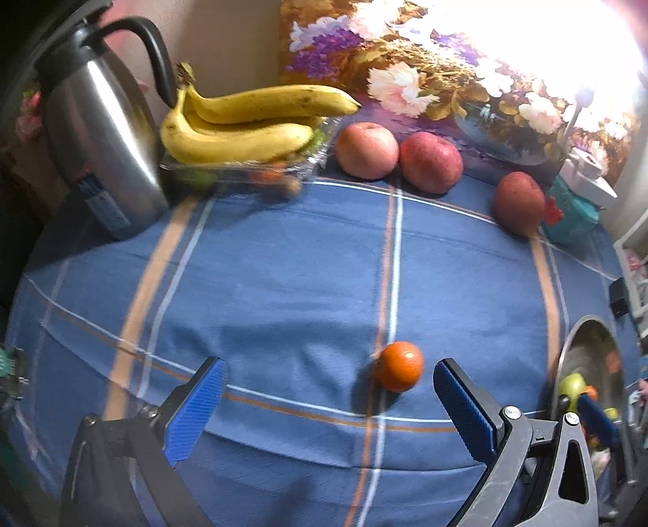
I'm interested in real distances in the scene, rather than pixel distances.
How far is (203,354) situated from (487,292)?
10.53 inches

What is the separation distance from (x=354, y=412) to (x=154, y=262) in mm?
236

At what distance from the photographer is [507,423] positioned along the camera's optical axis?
2.28 inches

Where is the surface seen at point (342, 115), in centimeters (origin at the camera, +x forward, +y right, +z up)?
(20.6, 1.4, 17.0)

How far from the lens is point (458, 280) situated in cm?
21.7

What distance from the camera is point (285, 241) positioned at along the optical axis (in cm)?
22.6

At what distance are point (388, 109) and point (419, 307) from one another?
0.242 metres

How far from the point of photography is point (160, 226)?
23.2 cm

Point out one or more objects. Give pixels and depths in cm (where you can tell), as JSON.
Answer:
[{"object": "steel bowl", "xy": [583, 337]}, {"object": "small orange", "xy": [398, 366], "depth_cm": 15.3}, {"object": "steel thermos jug", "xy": [101, 134]}]

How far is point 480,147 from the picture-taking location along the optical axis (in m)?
0.254

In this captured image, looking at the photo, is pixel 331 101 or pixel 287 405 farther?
pixel 331 101

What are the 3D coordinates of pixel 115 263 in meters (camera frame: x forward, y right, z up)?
(0.209, -0.247, 0.026)

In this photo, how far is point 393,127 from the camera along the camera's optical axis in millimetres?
264

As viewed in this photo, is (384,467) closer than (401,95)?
Yes

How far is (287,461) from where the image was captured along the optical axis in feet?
0.480

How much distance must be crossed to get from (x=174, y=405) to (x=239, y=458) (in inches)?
4.60

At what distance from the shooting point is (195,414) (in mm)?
74

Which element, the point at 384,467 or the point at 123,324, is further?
the point at 123,324
